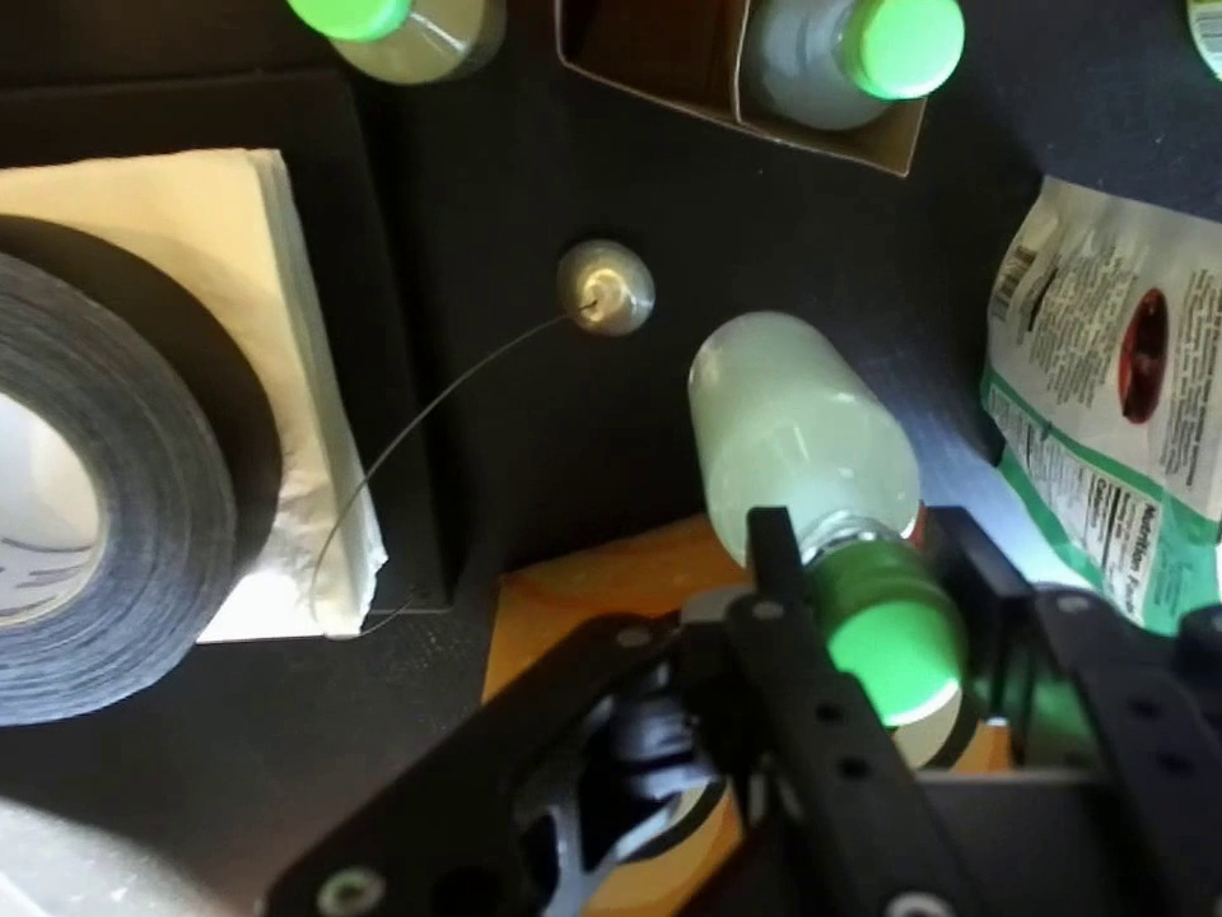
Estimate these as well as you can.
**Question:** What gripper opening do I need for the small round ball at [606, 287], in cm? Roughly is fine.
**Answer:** Approximately 4 centimetres.

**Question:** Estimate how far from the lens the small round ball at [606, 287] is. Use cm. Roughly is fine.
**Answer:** That's 38 centimetres.

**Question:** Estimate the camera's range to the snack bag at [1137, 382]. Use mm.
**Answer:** About 305 millimetres from the camera.

